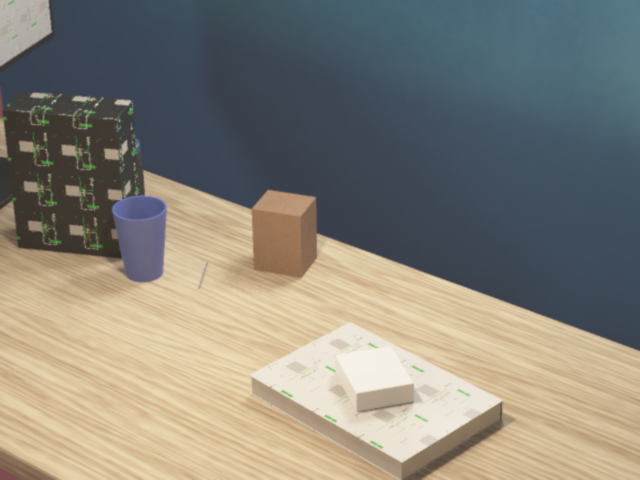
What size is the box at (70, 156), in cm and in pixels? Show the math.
True span ≈ 21.9 cm
Edge pixels: (66, 95), (78, 253)
Apparent span = √((78 - 66)² + (253 - 95)²) = 158 px
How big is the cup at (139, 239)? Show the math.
True span ≈ 11.4 cm
Edge pixels: (139, 196), (139, 281)
Apparent span = 281 - 196 = 85 px
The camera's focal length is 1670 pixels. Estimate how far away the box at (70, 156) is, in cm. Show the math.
Distance = focal length × true span / apparent span = 1670 × 21.9 / 158 = 231.5 cm
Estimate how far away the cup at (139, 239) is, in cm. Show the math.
Distance = focal length × true span / apparent span = 1670 × 11.4 / 85 = 224.0 cm
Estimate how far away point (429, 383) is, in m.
1.954
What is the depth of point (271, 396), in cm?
196.1
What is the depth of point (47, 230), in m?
2.292
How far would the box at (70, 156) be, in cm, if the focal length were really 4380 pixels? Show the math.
Distance = focal length × true span / apparent span = 4380 × 21.9 / 158 = 607.1 cm
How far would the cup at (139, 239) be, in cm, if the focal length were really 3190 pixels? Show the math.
Distance = focal length × true span / apparent span = 3190 × 11.4 / 85 = 427.8 cm
